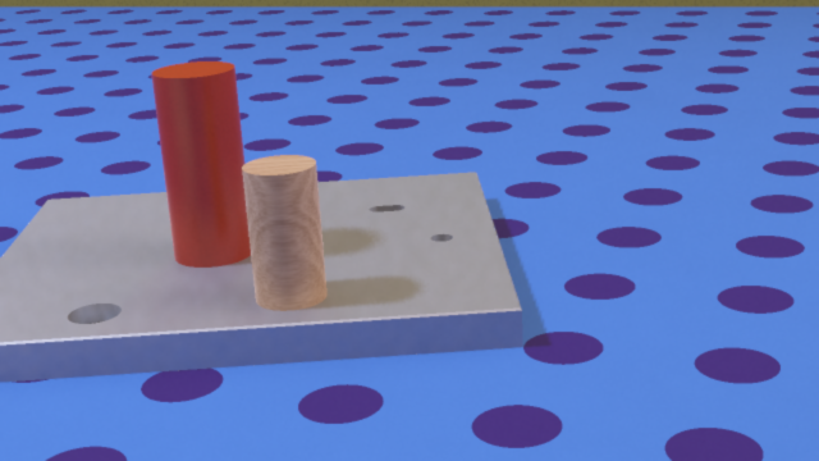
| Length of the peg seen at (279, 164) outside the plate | 3 cm |
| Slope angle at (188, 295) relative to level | 0 degrees |
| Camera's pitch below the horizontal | 19 degrees |
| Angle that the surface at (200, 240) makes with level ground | 90 degrees |
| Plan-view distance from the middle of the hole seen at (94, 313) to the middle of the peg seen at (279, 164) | 5 cm |
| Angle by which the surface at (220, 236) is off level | 90 degrees |
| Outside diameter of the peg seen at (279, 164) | 2 cm |
